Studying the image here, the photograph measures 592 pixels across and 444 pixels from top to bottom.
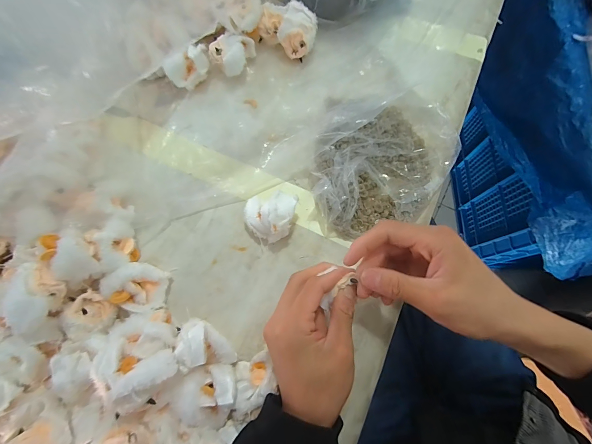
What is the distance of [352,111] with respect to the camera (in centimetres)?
34.3

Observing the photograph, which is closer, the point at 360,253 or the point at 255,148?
the point at 360,253

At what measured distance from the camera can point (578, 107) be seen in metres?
0.563

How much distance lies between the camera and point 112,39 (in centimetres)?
36.0

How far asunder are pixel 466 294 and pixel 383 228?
0.252ft

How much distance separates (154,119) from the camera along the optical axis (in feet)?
1.302

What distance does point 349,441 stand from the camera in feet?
0.904

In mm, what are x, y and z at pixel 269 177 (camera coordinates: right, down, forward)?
(-32, -56, 356)

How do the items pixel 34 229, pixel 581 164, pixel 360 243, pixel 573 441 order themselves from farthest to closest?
1. pixel 581 164
2. pixel 573 441
3. pixel 34 229
4. pixel 360 243

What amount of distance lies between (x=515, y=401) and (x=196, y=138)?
0.543m

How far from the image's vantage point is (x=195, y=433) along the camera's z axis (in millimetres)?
255

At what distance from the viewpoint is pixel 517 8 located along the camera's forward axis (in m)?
0.709

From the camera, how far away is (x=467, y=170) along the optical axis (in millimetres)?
971

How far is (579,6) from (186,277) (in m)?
0.979

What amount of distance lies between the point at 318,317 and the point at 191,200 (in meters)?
0.206

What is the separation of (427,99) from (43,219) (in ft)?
1.554

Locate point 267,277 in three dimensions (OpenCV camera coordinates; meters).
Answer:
(-0.031, 0.061, 0.324)

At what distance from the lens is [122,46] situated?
367 mm

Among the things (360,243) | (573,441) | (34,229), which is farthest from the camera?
(573,441)

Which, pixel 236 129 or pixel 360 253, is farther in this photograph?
pixel 236 129

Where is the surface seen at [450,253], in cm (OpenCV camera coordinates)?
(11.9, 2.4, 21.9)

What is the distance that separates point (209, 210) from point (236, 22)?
255 millimetres

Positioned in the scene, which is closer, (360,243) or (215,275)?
(360,243)
